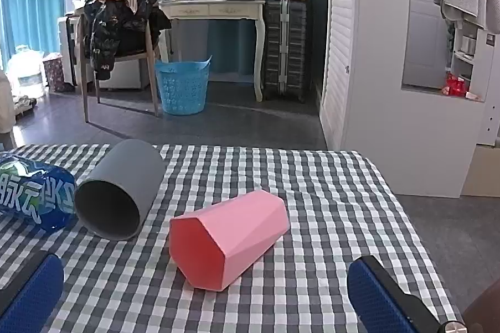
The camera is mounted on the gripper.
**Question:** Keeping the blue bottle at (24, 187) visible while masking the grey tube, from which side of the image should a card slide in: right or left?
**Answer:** right

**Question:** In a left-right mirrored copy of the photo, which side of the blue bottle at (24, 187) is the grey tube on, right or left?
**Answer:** left

